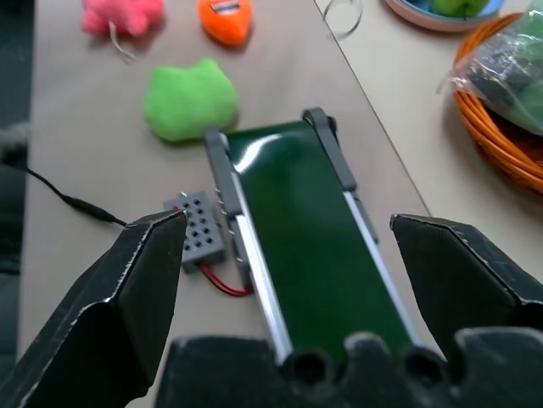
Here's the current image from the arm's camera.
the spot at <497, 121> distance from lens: 35.9 centimeters.
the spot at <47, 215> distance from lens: 30.6 centimeters.
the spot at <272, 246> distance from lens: 24.5 centimeters.
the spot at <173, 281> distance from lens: 8.9 centimeters.
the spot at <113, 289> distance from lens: 5.9 centimeters.
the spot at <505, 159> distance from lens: 30.7 centimeters.
